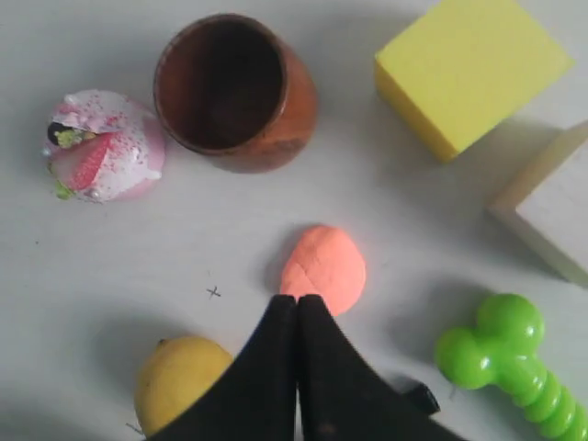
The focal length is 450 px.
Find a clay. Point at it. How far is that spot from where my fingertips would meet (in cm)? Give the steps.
Where the fingertips would meet: at (298, 329), depth ≈ 12.0 cm
Clay: at (323, 268), depth ≈ 26.1 cm
Forward = object depth - fingertip depth = 26.1 - 12.0 = 14.1 cm
Right of the fingertips ≈ 1.6 cm
Down from the fingertips ≈ 0.5 cm
Total distance = √(forward² + right² + down²) = √(14.1² + 1.6² + 0.5²) = 14.2 cm
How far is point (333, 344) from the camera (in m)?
0.089
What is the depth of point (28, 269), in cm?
32.1
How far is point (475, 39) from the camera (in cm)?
21.0
